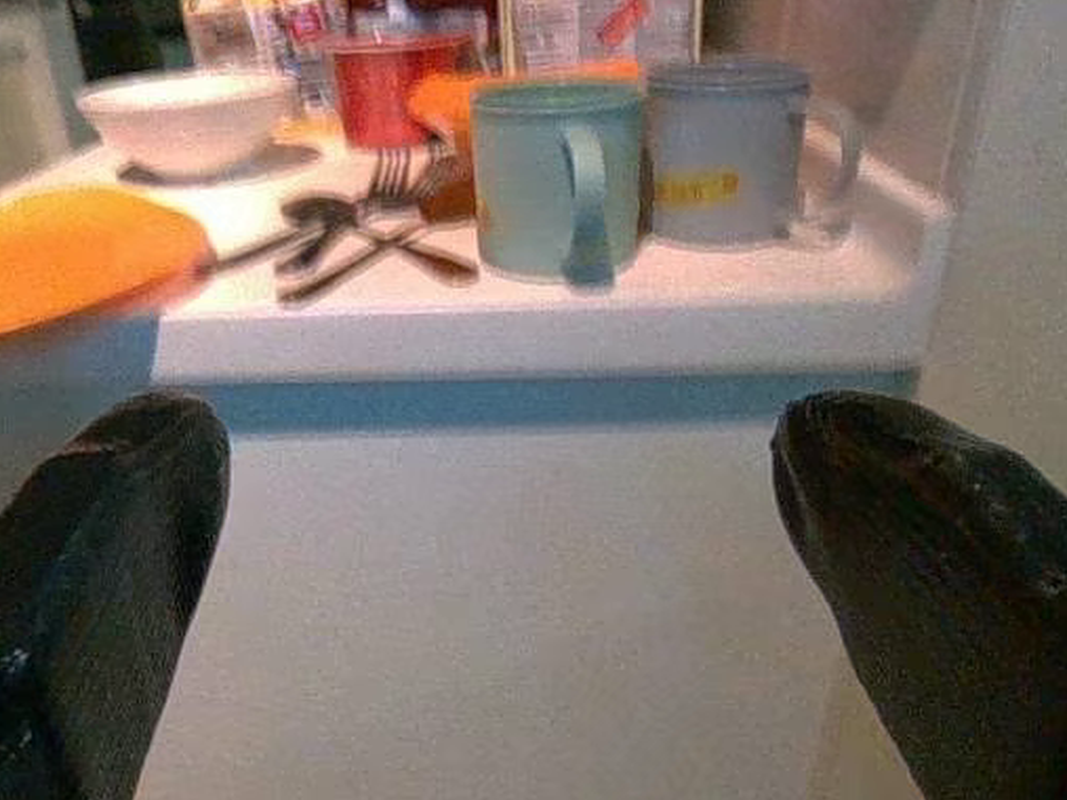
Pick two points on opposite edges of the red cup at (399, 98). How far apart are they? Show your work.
Real span ≈ 8.1 cm
Edge pixels: (397, 36), (401, 146)
Span in the image = √((401 - 397)² + (146 - 36)²) = 110 px
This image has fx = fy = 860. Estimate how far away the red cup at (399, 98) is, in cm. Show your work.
Distance = focal length · real span / span in the image = 860 · 8.1 / 110 = 63.3 cm
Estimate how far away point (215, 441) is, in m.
0.097
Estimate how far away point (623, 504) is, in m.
0.417
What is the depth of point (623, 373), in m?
0.379
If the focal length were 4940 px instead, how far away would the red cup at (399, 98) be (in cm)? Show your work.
Distance = focal length · real span / span in the image = 4940 · 8.1 / 110 = 363.8 cm
